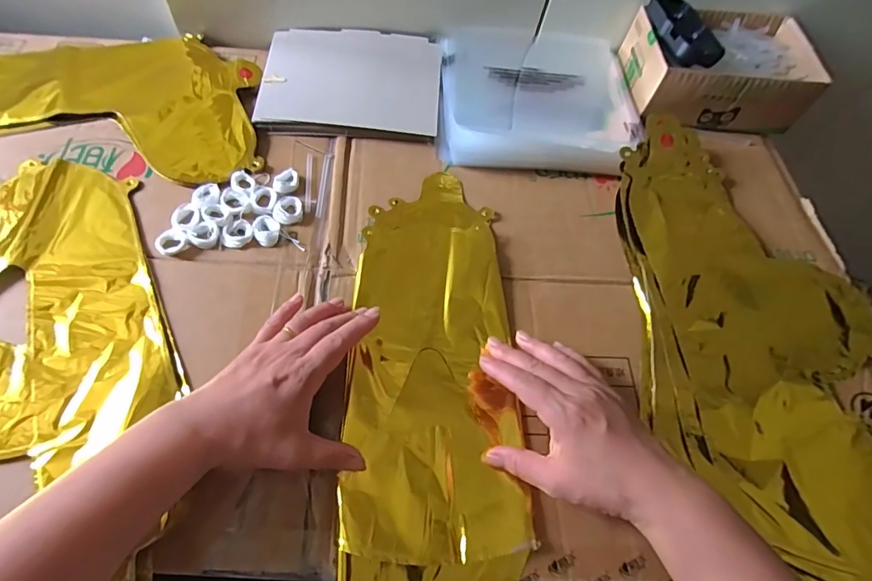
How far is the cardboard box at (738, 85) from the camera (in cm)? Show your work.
Edge pixels: (621, 68), (832, 80)
Real span ≈ 24.8 cm
Span in pixels = √((832 - 621)² + (80 - 68)²) = 211 px
Focal length ≈ 470 px
Depth = focal length · real span / span in pixels = 470 · 24.8 / 211 = 55.2 cm
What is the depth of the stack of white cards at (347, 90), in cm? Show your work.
Edge pixels: (262, 76), (440, 88)
Real span ≈ 21.1 cm
Span in pixels = √((440 - 262)² + (88 - 76)²) = 178 px
Depth = focal length · real span / span in pixels = 470 · 21.1 / 178 = 55.7 cm
